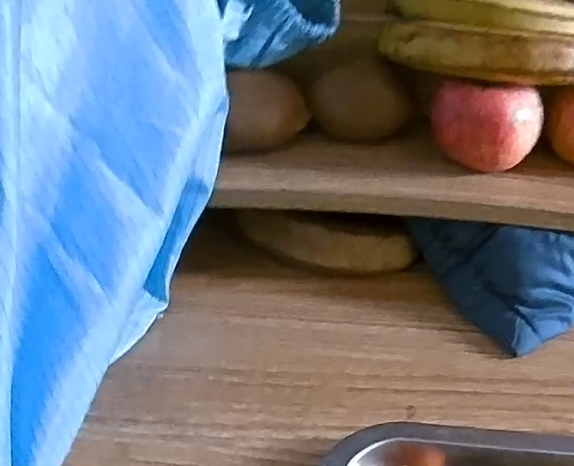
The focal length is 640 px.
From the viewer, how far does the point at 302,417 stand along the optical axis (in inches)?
11.61

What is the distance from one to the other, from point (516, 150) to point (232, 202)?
15.7cm

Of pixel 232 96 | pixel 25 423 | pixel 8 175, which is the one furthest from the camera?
pixel 232 96

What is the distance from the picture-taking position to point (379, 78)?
0.37 meters

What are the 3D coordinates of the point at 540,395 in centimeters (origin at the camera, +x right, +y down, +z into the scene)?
(12.9, 7.9, 29.7)

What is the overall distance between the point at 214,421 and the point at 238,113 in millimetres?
172

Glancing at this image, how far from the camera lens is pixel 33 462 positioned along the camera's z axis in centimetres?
25.2

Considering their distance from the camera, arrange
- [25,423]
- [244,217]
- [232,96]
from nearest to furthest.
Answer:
1. [25,423]
2. [232,96]
3. [244,217]

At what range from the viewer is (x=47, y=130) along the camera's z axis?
285 millimetres

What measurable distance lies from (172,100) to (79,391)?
144mm

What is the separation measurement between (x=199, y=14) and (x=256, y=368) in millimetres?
190

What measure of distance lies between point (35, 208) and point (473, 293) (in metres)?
0.23

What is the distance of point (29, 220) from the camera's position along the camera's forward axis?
28.2cm

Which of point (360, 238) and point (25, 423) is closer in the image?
point (25, 423)

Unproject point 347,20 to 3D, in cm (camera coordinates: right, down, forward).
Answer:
(3.4, -13.7, 38.9)

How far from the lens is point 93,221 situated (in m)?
0.29

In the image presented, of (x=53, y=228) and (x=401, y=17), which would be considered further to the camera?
(x=401, y=17)

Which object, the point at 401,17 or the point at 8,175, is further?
the point at 401,17

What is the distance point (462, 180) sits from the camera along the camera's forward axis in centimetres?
34.7

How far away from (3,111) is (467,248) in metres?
0.25

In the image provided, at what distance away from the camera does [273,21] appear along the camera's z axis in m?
0.35

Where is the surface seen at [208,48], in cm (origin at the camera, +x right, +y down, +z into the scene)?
(-4.2, -9.8, 32.5)

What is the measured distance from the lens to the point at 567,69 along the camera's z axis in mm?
305
